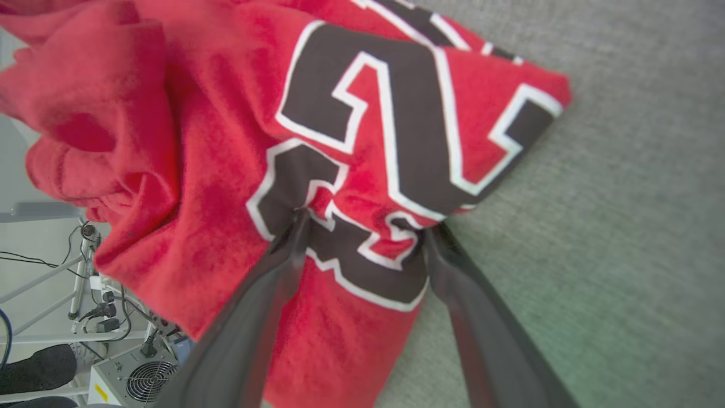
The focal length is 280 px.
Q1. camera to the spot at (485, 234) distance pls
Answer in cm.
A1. About 8.0 cm

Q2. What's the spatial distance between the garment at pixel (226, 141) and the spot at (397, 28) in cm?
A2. About 6.8 cm

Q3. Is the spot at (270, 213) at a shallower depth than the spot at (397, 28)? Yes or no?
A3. No

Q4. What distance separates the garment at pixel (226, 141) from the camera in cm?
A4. About 9.9 cm

